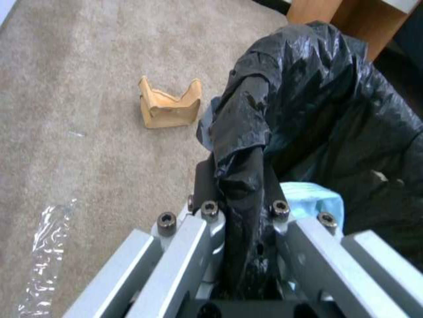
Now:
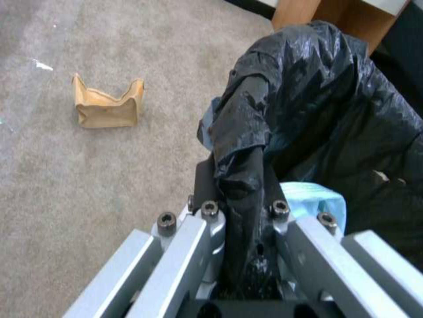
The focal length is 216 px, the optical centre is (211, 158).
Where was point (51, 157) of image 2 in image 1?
[125, 157]
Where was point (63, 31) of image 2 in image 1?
[108, 30]
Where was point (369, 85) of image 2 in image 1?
moved
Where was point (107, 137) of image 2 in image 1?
[169, 136]
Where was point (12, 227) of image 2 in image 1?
[108, 227]
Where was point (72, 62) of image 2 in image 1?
[122, 62]
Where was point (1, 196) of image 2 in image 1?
[91, 197]
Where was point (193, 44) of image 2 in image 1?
[224, 41]
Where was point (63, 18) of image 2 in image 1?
[105, 17]
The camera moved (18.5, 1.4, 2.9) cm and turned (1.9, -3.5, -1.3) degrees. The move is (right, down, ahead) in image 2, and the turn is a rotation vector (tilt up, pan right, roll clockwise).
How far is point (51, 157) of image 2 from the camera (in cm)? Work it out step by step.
Match in image 1: (125, 157)
Lens distortion: small
With the camera's turn undone = (125, 157) rotated by (-1.9, 3.5, 1.3) degrees = (140, 162)
Disparity in x = 140 - 51 = 89 px
Pixels from centre = 140 - 211 = -71 px
Depth = (focal length * move right - pixels from centre * move ahead) / disparity = (216 * 18.5 - (-71) * 2.9) / 89 = (3996 - (-205.9)) / 89 = 4201.9 / 89 = 47.2 cm
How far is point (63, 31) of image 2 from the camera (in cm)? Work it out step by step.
Match in image 1: (108, 30)
Lens distortion: small, but non-square pixels can throw off triangulation
Depth: about 65.9 cm
